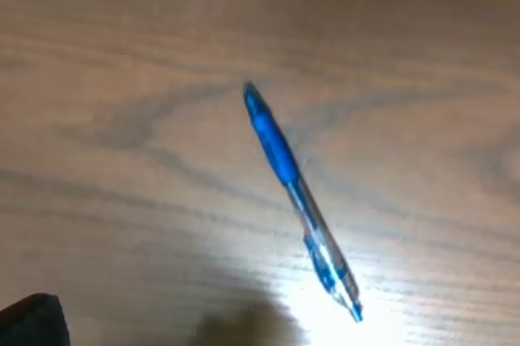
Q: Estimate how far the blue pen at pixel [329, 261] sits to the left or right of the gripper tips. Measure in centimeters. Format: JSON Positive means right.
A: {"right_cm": 1.5}
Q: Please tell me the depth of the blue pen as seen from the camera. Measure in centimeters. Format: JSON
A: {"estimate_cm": 29.2}
